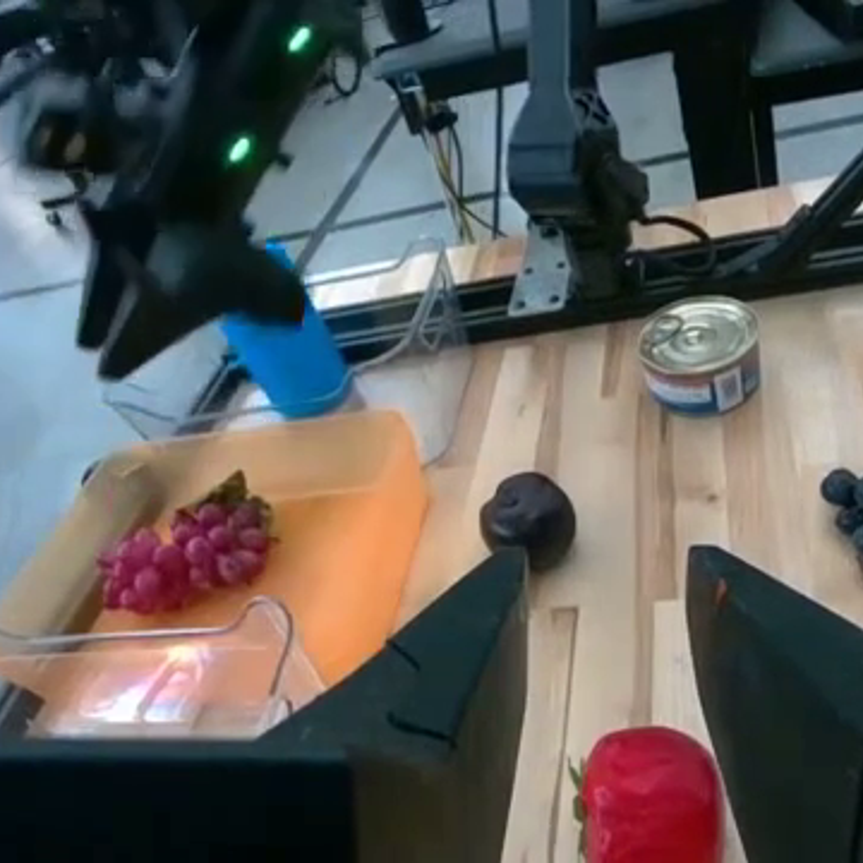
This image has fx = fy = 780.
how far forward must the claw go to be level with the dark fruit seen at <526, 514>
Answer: 31.5 centimetres
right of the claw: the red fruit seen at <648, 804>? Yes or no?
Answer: yes
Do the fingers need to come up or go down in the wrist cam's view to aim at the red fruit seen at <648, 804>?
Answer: down
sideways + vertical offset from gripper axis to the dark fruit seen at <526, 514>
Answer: left by 2.0 centimetres / down by 14.1 centimetres
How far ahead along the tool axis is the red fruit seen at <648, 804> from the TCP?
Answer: 13.9 centimetres
